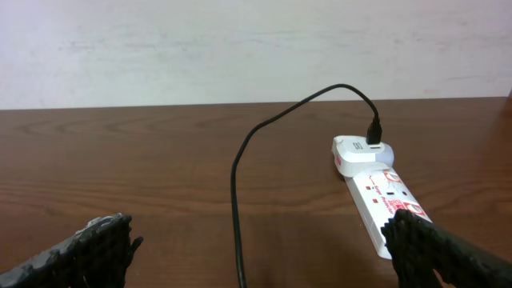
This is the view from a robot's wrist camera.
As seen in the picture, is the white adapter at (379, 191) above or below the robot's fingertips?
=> above
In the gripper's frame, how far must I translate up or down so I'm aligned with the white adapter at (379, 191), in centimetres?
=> 10.9 centimetres down
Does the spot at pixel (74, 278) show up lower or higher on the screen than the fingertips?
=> lower
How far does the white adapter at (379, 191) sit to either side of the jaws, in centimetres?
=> 14.8 centimetres right
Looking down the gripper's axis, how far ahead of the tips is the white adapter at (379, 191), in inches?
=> 7.3 inches
